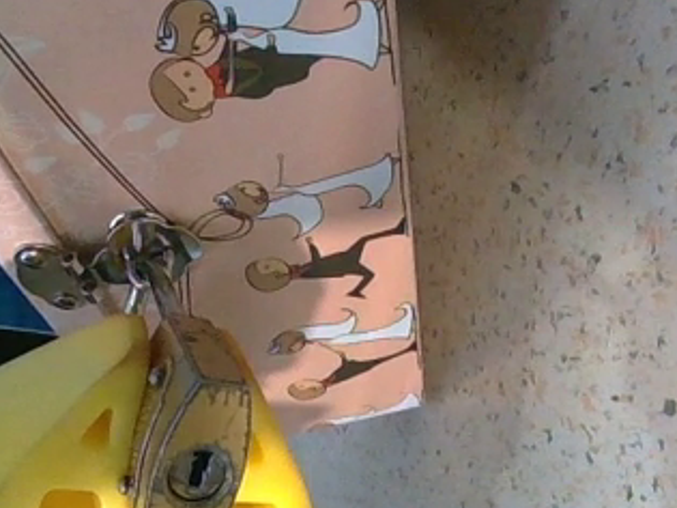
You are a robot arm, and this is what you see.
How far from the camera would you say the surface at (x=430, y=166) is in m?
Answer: 0.264 metres
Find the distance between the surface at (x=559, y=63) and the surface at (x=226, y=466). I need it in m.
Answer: 0.122 metres
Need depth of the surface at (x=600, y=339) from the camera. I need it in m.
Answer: 0.176 metres
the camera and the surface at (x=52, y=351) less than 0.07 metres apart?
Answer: no
